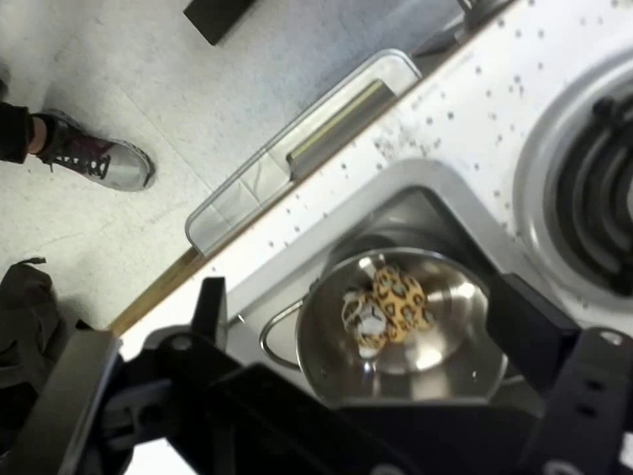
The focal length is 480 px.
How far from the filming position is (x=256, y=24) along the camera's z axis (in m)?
0.788

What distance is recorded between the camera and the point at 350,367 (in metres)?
0.344

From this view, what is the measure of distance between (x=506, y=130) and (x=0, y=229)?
1049 mm

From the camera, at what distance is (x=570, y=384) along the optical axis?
9.2cm

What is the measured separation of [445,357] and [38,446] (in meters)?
0.284

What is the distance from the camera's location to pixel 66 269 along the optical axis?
0.984m

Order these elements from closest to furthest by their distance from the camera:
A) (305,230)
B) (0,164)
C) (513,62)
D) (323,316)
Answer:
1. (513,62)
2. (305,230)
3. (323,316)
4. (0,164)

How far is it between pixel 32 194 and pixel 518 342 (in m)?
1.024

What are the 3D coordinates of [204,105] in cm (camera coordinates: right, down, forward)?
(-19.8, -23.3, 84.2)

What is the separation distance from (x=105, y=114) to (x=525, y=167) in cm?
81.2

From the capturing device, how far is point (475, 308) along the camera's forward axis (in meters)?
0.304

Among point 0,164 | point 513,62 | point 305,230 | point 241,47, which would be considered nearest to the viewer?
point 513,62

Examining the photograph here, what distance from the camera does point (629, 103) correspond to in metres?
0.242

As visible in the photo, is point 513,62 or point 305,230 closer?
point 513,62

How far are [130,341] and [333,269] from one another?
0.153m

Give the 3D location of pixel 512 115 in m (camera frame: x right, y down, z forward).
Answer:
(0.100, -0.063, 0.258)

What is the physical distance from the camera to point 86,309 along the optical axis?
100.8cm

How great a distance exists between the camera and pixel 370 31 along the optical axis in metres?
0.770

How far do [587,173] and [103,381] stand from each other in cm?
24.5

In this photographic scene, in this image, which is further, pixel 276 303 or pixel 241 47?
pixel 241 47

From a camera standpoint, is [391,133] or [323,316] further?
[323,316]

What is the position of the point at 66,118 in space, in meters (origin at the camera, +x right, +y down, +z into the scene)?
(-0.473, -0.226, 0.881)

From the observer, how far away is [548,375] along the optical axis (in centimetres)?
12.7
